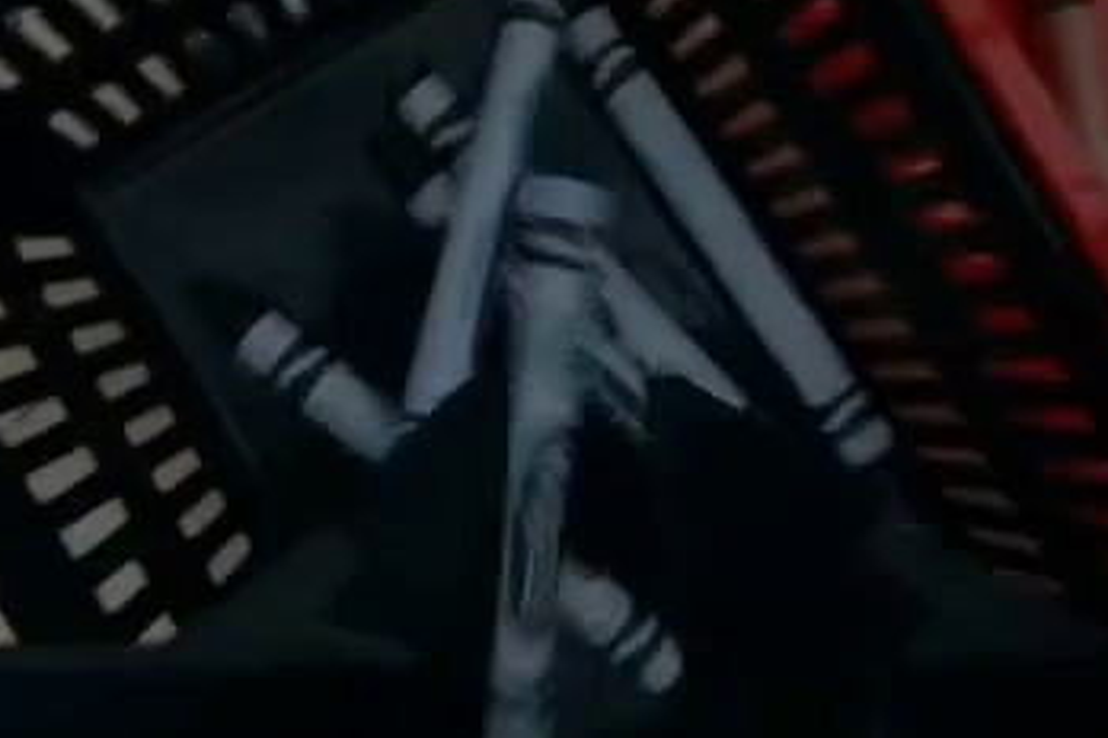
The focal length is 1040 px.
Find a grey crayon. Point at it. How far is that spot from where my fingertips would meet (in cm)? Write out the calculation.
Where the fingertips would meet: at (585, 420), depth ≈ 11.0 cm
Grey crayon: at (697, 196), depth ≈ 15.2 cm
Forward = object depth - fingertip depth = 15.2 - 11.0 = 4.2 cm
Right of the fingertips ≈ 2.0 cm
Down from the fingertips ≈ -2.5 cm
Total distance = √(forward² + right² + down²) = √(4.2² + 2.0² + (-2.5)²) = 5.3 cm
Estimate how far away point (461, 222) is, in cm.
14.2
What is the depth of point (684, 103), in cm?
15.5
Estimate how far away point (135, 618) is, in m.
0.11
